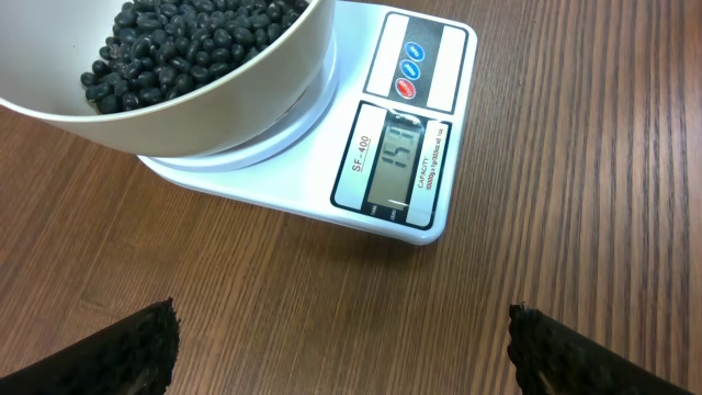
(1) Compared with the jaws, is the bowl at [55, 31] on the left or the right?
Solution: left
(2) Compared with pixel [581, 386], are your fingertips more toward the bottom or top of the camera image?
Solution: top
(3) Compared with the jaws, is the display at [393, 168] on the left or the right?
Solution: right
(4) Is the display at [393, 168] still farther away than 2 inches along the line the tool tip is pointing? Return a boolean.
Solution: true
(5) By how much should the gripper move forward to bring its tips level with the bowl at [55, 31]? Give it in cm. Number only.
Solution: 13.9
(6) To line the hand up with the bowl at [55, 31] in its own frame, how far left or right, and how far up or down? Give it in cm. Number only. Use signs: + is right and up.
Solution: (-16.0, 7.0)
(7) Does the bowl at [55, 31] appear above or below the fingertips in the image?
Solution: above
